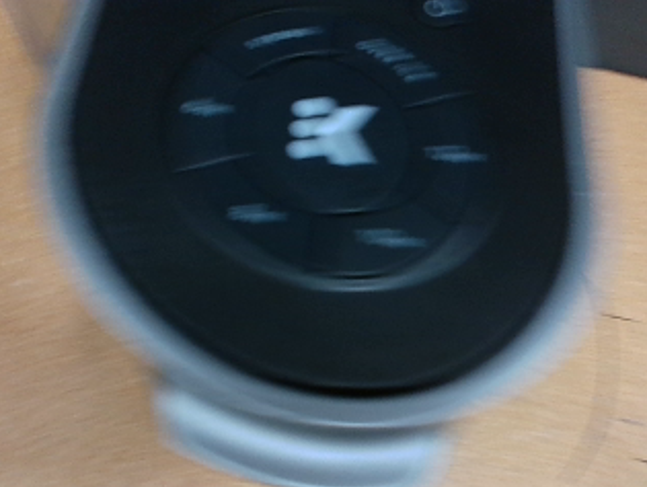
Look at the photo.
Is distance camera to the surface at column 243, row 391 smaller than 7cm? no
Is distance camera to the surface at column 194, row 169 smaller than 28cm? yes
Is distance camera to the surface at column 79, row 298 smaller than 30cm? no
Is distance camera to the surface at column 362, row 111 smaller than 7cm? no
Is distance camera to the surface at column 378, row 169 smaller than 20cm? yes
Is distance camera to the surface at column 93, row 185 smaller than 8.4cm? no
The surface at column 212, row 432 — depth? No need to be exact. 12cm
